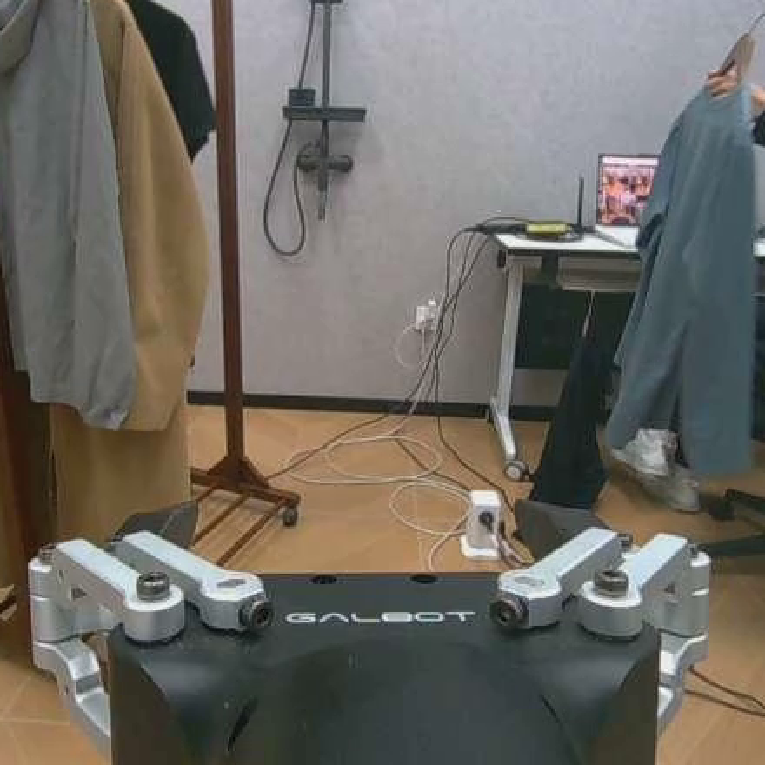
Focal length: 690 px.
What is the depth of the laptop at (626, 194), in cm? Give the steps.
Physical size ~ 22.0 cm
Opposite edges: (626, 155), (626, 225)
Apparent size = 225 - 155 = 70 px
Depth = focal length * physical size / apparent size = 690 * 22.0 / 70 = 216.9 cm
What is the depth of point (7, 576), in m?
1.317
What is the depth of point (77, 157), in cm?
95.0
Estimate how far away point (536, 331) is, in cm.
233.2
